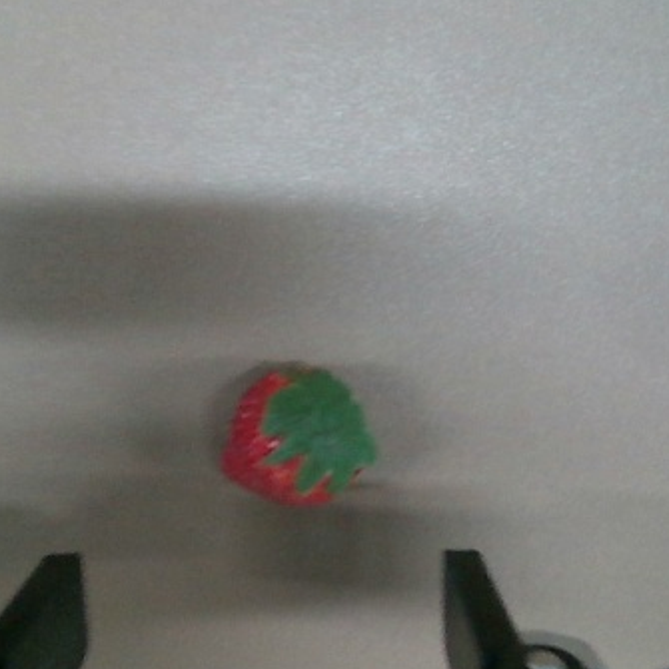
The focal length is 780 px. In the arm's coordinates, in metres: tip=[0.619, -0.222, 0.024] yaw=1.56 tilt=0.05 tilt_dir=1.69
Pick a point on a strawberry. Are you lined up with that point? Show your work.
Strawberry: pixel (300, 444)
Going straight down, the gripper lands at: (266, 536)
Offset right in the picture ≈ 0.009 m
Offset up in the picture ≈ 0.029 m
Picture right, in the arm's axes = (cos(yaw), sin(yaw)) = (cos(1.56), sin(1.56)) = (0.011, 1.000)
Picture up, in the arm's axes = (-sin(yaw), cos(yaw)) = (-1.000, 0.011)
Move = offset right · picture right + offset up · picture up = 0.009 · (0.011, 1.000) + 0.029 · (-1.000, 0.011) = (-0.029, 0.009) m
Target = tip + move = (0.619, -0.222) + (-0.029, 0.009) = (0.590, -0.213) m
Length of the move = √((-0.029)² + 0.009²) = 0.030 m
Lined up (within 0.02 m)? 0.030 ≥ 0.02, so no
